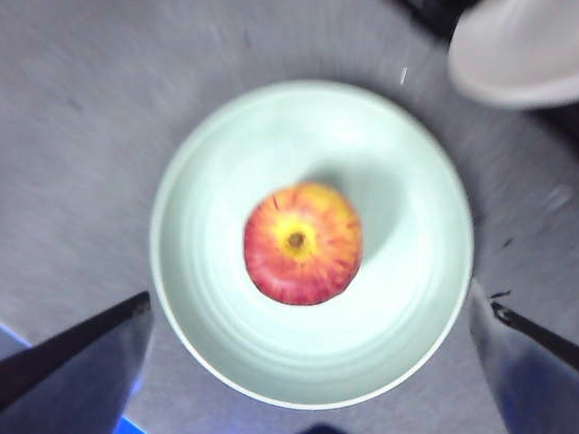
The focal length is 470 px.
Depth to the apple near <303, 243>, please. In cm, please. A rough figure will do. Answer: It's about 25 centimeters away.
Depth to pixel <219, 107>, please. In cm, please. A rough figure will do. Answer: It's about 32 centimeters away.
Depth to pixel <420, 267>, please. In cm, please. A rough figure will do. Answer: It's about 31 centimeters away.
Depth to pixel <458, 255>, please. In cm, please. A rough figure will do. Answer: It's about 30 centimeters away.
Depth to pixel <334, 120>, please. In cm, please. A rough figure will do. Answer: It's about 30 centimeters away.
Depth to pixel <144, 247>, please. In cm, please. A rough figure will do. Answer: It's about 33 centimeters away.
